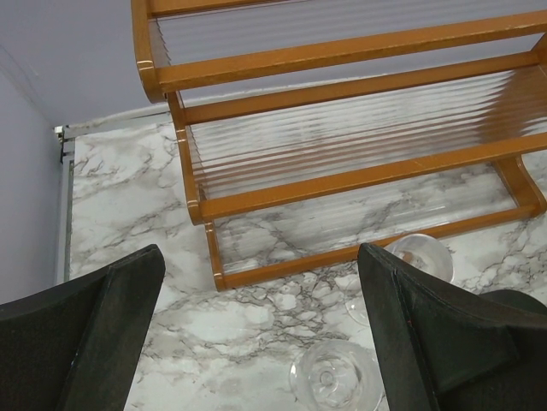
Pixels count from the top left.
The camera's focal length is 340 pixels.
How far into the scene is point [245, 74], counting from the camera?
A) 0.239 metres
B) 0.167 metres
A
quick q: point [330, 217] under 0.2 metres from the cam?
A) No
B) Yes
A
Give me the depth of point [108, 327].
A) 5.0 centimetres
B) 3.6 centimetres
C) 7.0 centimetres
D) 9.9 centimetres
D
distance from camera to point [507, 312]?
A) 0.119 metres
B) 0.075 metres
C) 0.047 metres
B
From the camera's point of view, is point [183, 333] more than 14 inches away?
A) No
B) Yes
B
